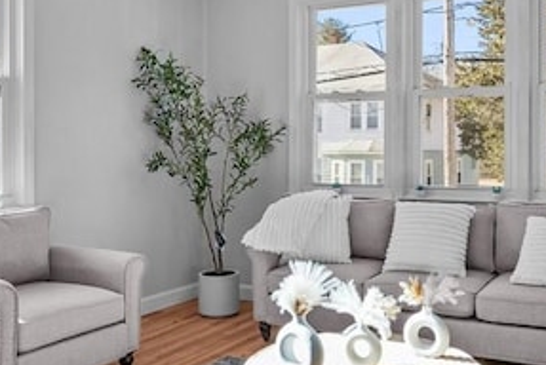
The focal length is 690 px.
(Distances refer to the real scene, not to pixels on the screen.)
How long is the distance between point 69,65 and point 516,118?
2845mm

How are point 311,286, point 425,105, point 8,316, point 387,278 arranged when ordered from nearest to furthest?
point 311,286 < point 8,316 < point 387,278 < point 425,105

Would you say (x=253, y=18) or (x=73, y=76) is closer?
(x=73, y=76)

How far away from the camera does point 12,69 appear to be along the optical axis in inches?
161

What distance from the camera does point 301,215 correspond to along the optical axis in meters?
4.33

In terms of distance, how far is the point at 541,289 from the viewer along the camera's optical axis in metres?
3.43

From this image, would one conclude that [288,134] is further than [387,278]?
Yes

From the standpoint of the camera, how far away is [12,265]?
3.66 meters

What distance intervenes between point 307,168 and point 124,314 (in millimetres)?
1965

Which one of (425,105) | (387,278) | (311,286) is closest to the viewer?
(311,286)

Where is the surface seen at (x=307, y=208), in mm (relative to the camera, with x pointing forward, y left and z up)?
(4359, -223, -158)

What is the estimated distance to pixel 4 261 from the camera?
361cm

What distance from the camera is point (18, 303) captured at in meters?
3.13

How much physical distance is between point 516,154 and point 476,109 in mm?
418

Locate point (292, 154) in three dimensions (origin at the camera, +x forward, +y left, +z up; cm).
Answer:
(515, -15, 21)

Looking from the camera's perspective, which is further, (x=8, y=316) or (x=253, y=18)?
(x=253, y=18)

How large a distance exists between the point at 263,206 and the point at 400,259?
61.3 inches

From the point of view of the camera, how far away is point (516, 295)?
11.2 ft

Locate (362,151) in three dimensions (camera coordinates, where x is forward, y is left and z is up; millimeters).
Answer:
(4964, -657, 232)

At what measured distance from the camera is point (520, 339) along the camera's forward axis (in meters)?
3.39

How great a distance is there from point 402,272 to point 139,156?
207cm

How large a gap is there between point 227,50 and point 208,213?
1.30 meters

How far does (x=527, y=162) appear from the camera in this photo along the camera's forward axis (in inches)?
166
